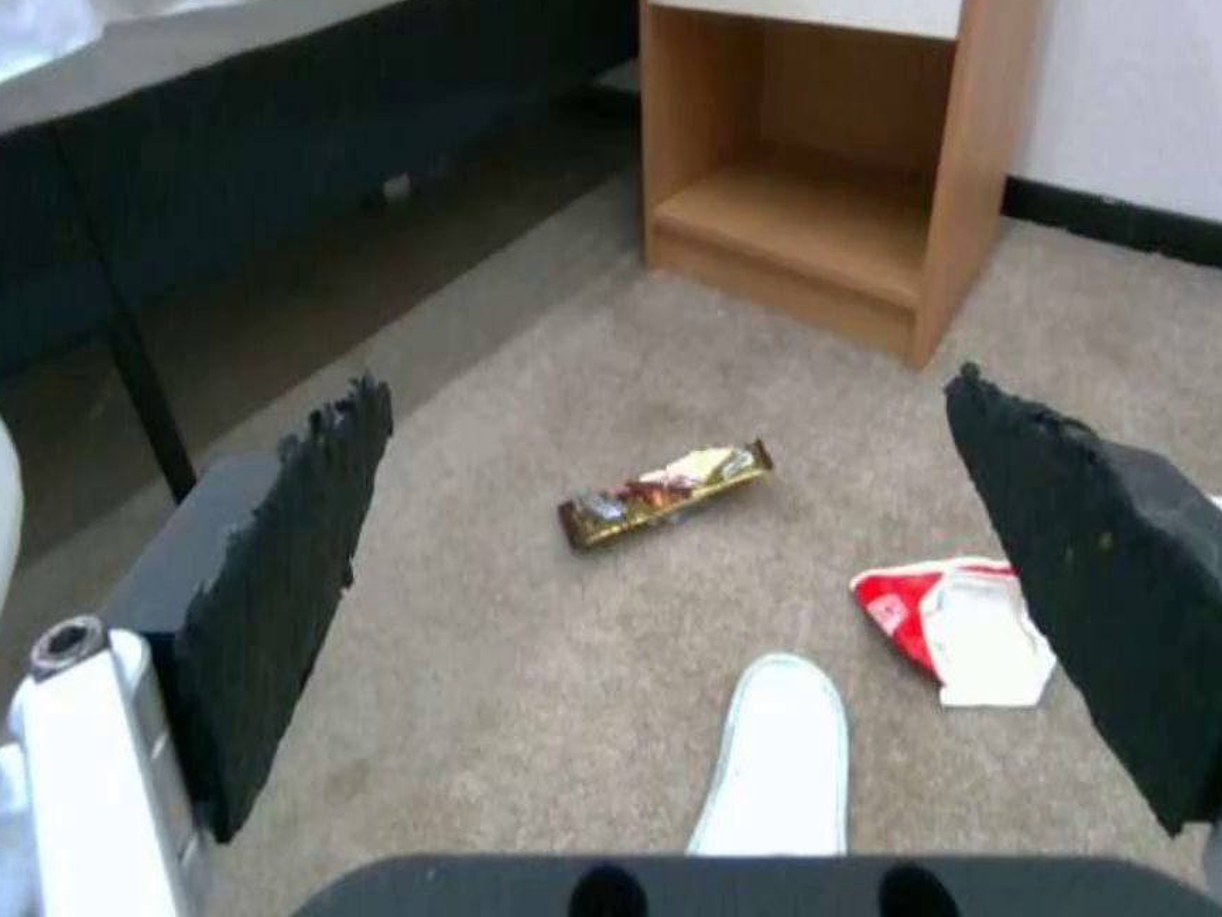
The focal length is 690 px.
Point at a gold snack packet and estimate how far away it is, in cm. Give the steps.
Position in the image: (599, 516)
Edge pixels: (564, 528), (767, 453)
Apparent size = sqrt((767 - 564)^2 + (528 - 453)^2) = 216 px
Physical size ≈ 19.6 cm
Distance from the camera = focal length * physical size / apparent size = 690 * 19.6 / 216 = 62.6 cm
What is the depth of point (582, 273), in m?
0.986
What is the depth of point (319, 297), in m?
1.009
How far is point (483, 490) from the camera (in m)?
0.698
